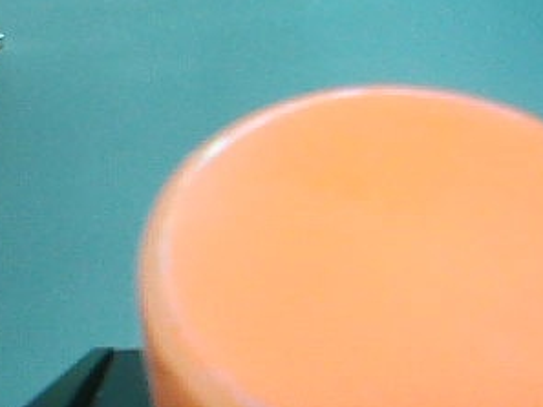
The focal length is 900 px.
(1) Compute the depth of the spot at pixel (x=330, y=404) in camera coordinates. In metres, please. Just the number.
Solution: 0.074
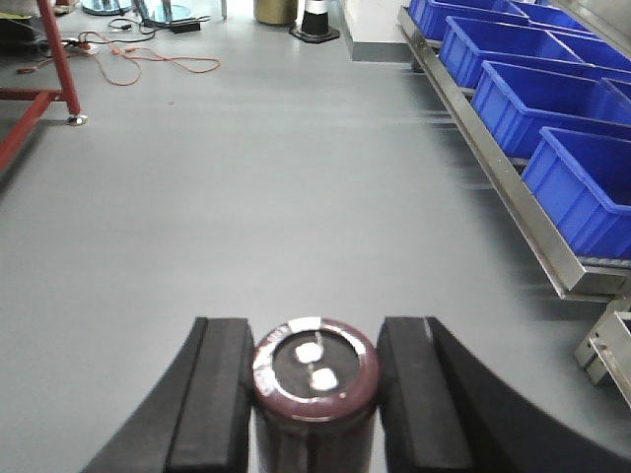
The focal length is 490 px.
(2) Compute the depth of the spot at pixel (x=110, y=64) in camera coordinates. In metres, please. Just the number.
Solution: 2.503
